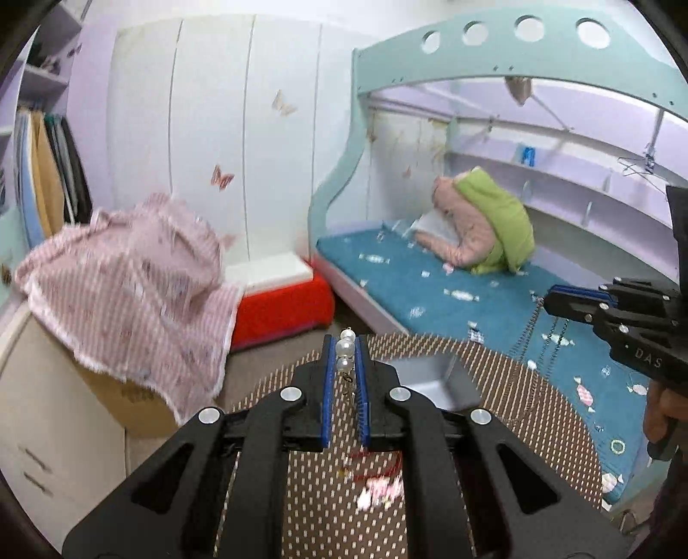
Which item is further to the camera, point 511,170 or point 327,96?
point 511,170

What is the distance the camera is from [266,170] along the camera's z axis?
1293 millimetres

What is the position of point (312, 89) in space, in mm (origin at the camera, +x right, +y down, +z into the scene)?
(-175, -1036, 1185)

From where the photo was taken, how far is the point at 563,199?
1124 millimetres

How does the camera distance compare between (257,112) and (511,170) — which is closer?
(257,112)

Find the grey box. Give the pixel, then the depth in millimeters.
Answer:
[434,380], 365 millimeters

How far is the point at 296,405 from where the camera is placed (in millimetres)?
73

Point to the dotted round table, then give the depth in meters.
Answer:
(536,412), 0.289 meters

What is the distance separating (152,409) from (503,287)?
1.671m

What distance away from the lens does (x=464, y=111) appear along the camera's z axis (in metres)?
1.573

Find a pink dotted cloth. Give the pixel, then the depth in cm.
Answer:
[128,274], 51.0 cm

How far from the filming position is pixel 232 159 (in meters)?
1.173

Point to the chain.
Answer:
[527, 333]

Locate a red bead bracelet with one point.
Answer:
(386, 466)

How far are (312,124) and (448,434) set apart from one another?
153.1 centimetres

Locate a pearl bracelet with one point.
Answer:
(344,350)

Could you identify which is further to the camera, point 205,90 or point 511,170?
point 511,170

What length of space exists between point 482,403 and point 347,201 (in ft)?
4.790

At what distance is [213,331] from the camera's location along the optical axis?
3.360 feet

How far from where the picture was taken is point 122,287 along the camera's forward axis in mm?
509

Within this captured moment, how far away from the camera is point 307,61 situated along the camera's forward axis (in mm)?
1085

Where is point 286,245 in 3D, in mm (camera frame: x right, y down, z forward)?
(-345, -191, 1546)

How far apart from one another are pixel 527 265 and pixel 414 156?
3.557 feet
